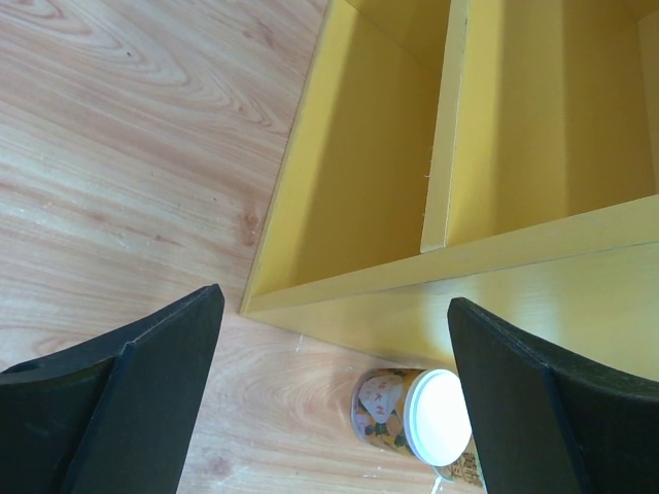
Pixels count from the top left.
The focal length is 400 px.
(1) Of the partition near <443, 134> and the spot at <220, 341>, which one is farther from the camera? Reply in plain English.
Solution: For the spot at <220, 341> versus the partition near <443, 134>, the deeper object is the spot at <220, 341>.
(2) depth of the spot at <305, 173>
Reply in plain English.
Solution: The spot at <305, 173> has a depth from the camera of 34.0 centimetres.
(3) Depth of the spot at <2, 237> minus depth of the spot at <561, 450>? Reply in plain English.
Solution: The difference in camera distance, the spot at <2, 237> minus the spot at <561, 450>, is 15.1 centimetres.
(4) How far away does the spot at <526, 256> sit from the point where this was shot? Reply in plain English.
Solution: Seen from the camera, the spot at <526, 256> lies at a depth of 11.8 centimetres.
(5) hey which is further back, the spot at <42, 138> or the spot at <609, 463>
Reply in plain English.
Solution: In this photo, of the spot at <42, 138> and the spot at <609, 463>, the more distant one is the spot at <42, 138>.
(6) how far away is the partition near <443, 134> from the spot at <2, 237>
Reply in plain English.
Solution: The real-world distance between the spot at <2, 237> and the partition near <443, 134> is approximately 24.3 centimetres.
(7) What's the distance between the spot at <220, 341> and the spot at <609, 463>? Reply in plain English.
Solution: distance from the spot at <220, 341> to the spot at <609, 463> is roughly 25.6 centimetres
